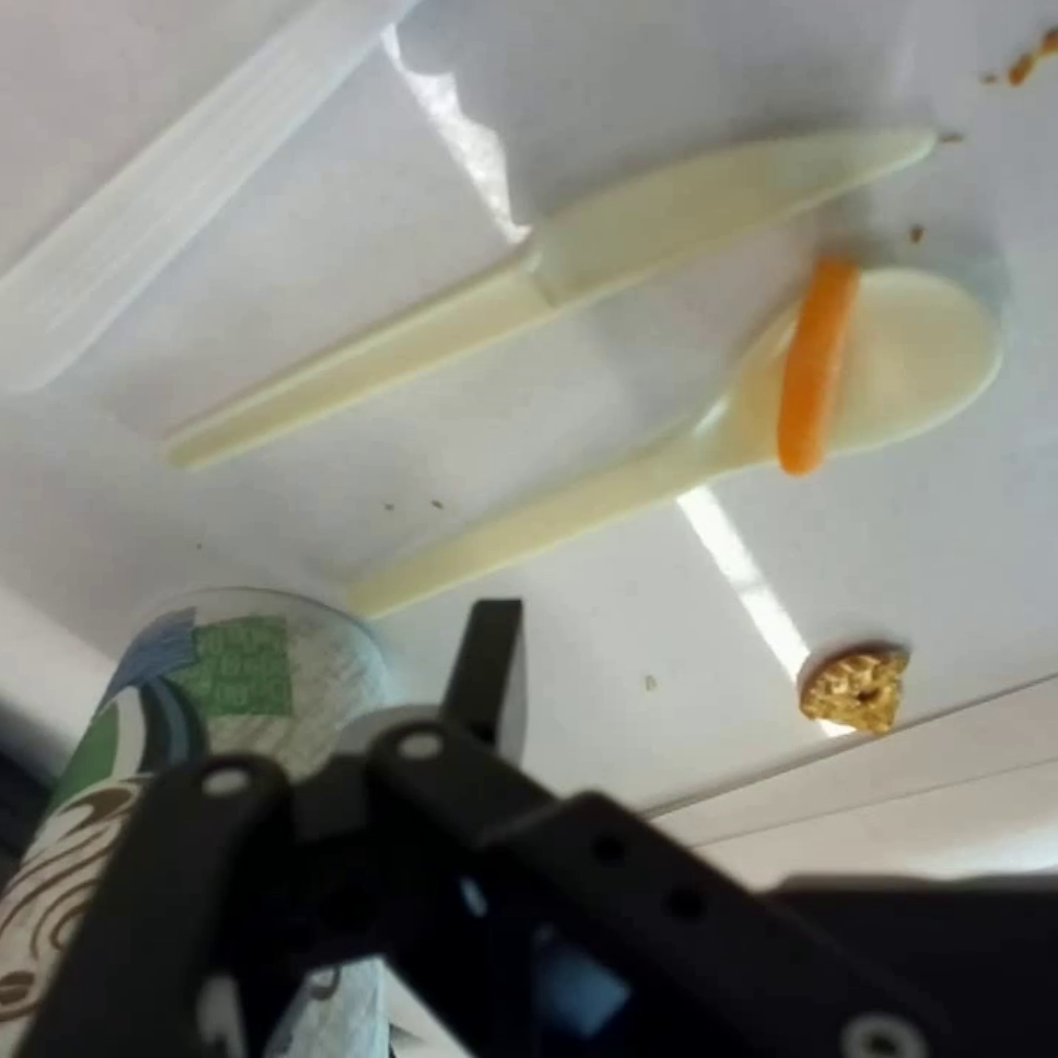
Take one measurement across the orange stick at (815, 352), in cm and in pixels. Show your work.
Physical size ≈ 3.9 cm
Edge pixels: (791, 473), (835, 252)
Size in the image = √((835 - 791)² + (473 - 252)²) = 225 px
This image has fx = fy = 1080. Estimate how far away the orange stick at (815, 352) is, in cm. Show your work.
Depth = focal length × physical size / size in the image = 1080 × 3.9 / 225 = 18.7 cm
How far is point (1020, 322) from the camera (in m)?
0.19
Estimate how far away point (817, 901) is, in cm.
9.5
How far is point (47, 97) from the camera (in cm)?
15.7
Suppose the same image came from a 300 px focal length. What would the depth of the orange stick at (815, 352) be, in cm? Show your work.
Depth = focal length × physical size / size in the image = 300 × 3.9 / 225 = 5.2 cm
